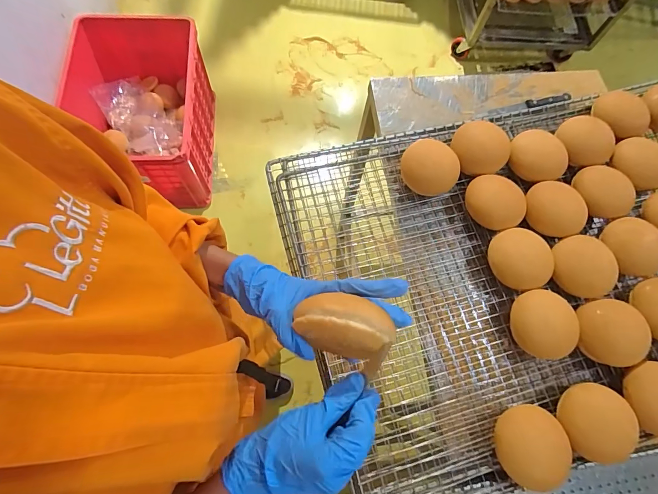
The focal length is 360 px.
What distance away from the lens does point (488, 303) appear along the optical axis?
567 millimetres

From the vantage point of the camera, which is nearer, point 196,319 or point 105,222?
point 105,222

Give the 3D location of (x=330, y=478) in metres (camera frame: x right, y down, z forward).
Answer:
(0.001, 0.174, 0.268)

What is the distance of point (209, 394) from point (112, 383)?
70 mm

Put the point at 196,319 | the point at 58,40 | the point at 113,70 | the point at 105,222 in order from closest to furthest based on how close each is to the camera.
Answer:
the point at 105,222
the point at 196,319
the point at 58,40
the point at 113,70

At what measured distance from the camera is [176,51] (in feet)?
4.713

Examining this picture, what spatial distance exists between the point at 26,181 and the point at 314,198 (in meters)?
0.428

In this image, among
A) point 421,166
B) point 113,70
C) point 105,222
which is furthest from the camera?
point 113,70

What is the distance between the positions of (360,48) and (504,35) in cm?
69.9

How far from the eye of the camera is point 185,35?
137.6 cm

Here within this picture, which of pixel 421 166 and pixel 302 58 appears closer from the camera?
pixel 421 166

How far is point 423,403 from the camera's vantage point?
52.1cm

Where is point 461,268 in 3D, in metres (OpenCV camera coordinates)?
(0.220, 0.035, 0.590)

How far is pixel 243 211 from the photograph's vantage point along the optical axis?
1.486m

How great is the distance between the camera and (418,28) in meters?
1.932

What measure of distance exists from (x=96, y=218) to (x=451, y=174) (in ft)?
1.682

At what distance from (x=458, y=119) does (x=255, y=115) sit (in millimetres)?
1250

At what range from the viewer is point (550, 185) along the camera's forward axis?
23.53 inches

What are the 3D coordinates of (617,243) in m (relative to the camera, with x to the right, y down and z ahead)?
(0.460, -0.006, 0.568)

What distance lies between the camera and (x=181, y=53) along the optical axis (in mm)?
1438

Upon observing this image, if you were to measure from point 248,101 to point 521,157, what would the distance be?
143.9 centimetres

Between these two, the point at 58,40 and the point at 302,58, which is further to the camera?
the point at 302,58

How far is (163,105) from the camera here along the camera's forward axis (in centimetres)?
150.9
